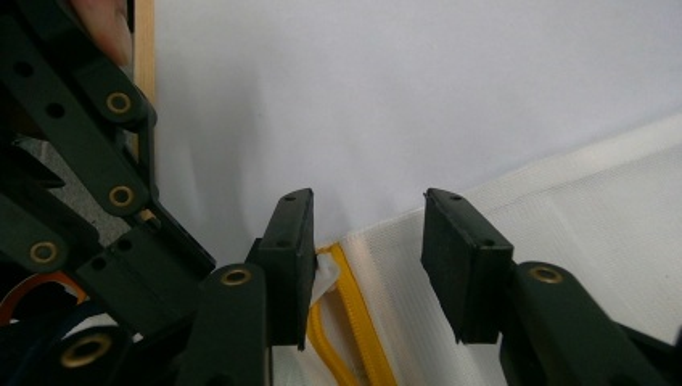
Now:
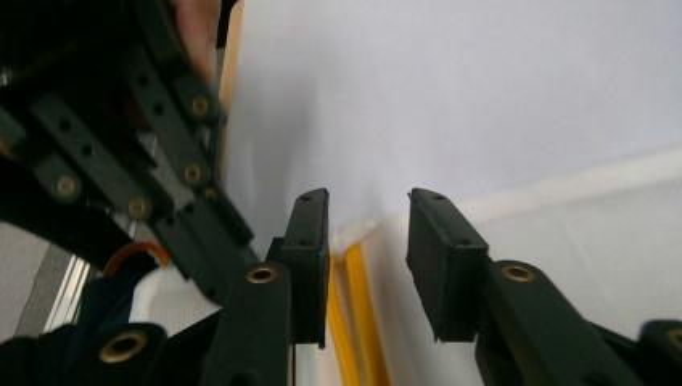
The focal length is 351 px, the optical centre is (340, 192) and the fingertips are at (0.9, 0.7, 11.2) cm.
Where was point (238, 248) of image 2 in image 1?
[198, 282]
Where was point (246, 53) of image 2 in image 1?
[165, 36]
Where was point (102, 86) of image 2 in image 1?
out of view
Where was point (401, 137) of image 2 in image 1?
[366, 129]
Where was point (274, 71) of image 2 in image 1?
[203, 57]
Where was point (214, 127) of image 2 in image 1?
[143, 132]
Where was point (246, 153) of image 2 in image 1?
[183, 159]
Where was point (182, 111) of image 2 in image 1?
[93, 111]
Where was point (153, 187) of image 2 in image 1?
[63, 215]
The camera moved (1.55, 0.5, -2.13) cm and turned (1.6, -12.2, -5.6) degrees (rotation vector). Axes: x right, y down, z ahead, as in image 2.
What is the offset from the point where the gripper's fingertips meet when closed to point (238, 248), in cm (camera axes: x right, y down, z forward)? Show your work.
Match in image 1: (198, 282)
Lens distortion: small
Without the rotation = (198, 282) rotated by (-1.6, 12.2, 5.6) degrees = (271, 277)
Parallax in x = 271 - 238 = 33 px
Pixels from centre = 271 - 340 = -69 px
Depth = (focal length * move right - pixels from centre * move ahead) / parallax = (351 * 1.55 - (-69) * (-2.13)) / 33 = (544.05 - 146.97) / 33 = 397.08 / 33 = 12.0 cm
Right of the camera = (x - centre x) * depth / focal length = (238 - 340) * 12.0 / 351 = -3.5 cm
Down from the camera = (y - centre y) * depth / focal length = (248 - 192) * 12.0 / 351 = 1.9 cm
Offset = (right, down, depth) - fingertips = (-3.5, 1.9, 12.0) - (0.9, 0.7, 11.2) = (-4.4, 1.2, 0.8) cm
If I closed now, would that point be between the fingertips? maybe
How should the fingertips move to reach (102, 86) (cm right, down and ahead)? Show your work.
Match in image 1: out of view, so can't triangulate
Estimated depth ≈ 12.2 cm
Right of the camera ≈ -8.4 cm
Down from the camera ≈ -3.8 cm
Offset = (right, down, depth) - fingertips = (-8.4, -3.8, 12.2) - (0.9, 0.7, 11.2) = (-9.3, -4.5, 1.0) cm
If I closed now, would that point be between the fingertips? no
